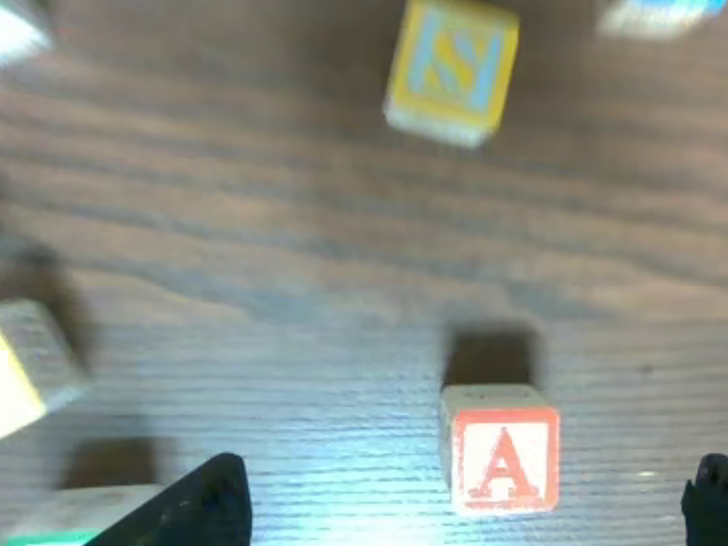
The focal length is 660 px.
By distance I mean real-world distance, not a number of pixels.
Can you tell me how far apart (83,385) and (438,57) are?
139mm

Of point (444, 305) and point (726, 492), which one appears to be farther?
point (444, 305)

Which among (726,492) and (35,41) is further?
(35,41)

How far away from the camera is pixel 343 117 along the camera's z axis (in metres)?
0.20

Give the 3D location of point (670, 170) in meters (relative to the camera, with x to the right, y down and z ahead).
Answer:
(0.100, -0.034, 0.202)

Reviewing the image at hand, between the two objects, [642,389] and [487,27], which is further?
[642,389]

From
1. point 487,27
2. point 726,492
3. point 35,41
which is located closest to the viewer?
point 726,492

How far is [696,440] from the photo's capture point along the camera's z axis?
20.7 centimetres

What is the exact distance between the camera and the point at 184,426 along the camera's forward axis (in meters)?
0.21

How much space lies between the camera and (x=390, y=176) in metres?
0.20

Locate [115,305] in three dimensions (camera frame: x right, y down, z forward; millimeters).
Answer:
(-71, 9, 204)

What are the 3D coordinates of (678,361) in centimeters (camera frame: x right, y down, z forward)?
(10.5, 3.0, 20.6)

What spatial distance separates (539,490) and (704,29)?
0.512 feet

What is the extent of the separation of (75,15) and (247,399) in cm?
12.1

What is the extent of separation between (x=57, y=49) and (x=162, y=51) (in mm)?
28

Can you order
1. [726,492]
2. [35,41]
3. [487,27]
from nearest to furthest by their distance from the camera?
[726,492] → [487,27] → [35,41]

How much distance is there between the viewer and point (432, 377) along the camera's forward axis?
0.674 feet

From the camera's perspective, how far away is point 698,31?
19.9 cm

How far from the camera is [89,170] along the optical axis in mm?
201

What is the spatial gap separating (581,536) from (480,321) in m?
0.08

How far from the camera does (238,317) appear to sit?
204mm

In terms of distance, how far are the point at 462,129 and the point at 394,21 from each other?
0.151 feet

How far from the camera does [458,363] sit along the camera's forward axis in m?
0.20
